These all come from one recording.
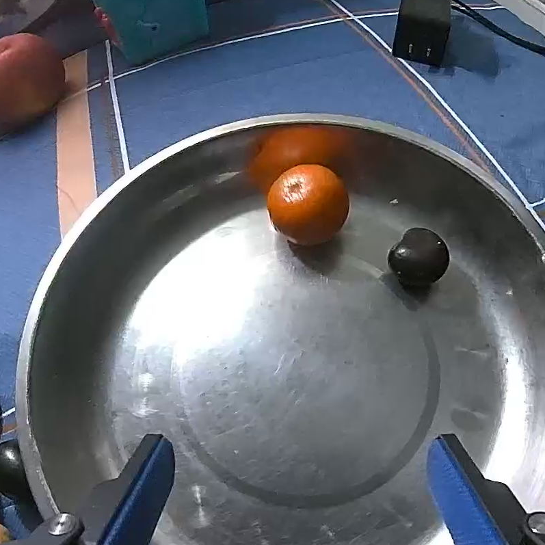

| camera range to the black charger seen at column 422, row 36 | 9.1 inches |
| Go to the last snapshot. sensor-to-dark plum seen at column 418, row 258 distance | 6.8 inches |
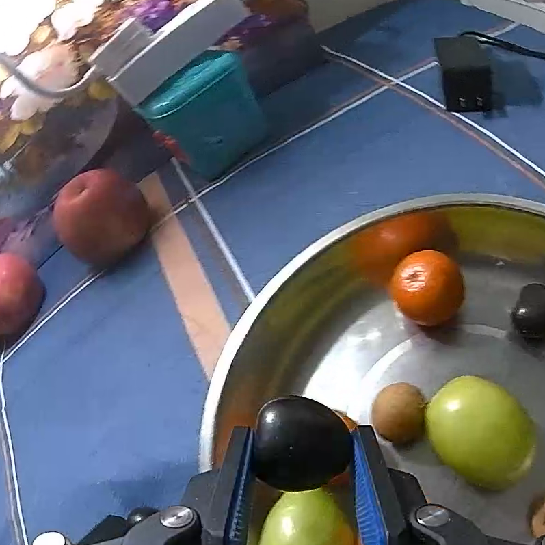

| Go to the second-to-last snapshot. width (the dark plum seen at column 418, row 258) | 1.1 inches |
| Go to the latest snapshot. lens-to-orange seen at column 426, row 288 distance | 7.4 inches |
